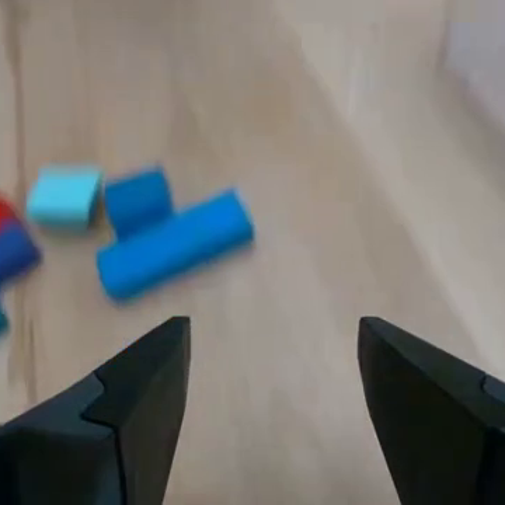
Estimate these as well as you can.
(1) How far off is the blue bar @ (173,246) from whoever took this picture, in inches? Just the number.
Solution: 8.5
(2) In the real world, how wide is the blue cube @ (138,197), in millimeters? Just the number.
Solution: 33
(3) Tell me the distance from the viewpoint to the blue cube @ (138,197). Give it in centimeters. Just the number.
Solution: 22.9
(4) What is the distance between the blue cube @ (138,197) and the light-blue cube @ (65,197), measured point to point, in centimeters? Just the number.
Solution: 4.1
